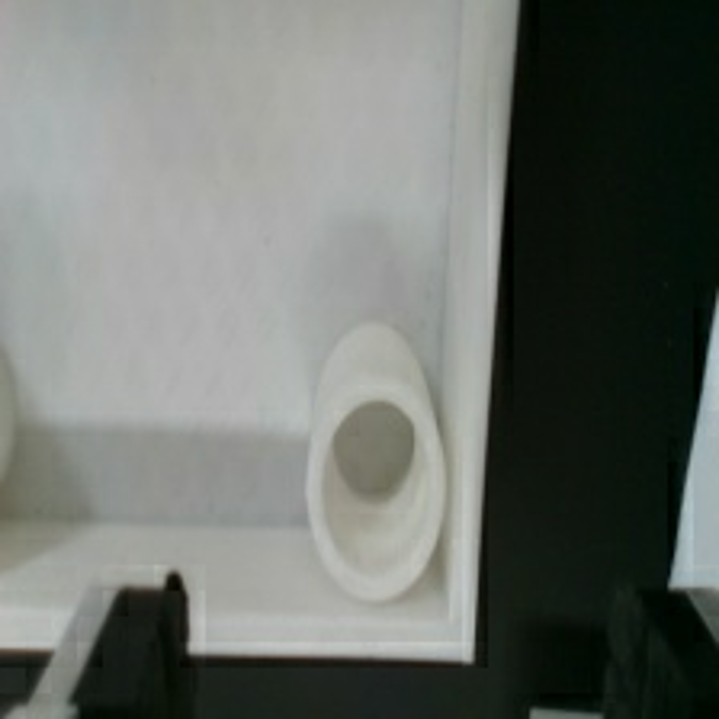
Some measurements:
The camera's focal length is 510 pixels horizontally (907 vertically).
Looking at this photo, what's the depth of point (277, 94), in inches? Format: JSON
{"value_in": 5}
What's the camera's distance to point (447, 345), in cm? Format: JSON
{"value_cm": 14}
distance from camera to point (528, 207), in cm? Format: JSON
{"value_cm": 14}
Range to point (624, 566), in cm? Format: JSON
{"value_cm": 16}
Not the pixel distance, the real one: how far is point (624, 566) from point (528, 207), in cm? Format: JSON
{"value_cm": 7}
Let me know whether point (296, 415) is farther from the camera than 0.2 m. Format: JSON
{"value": false}
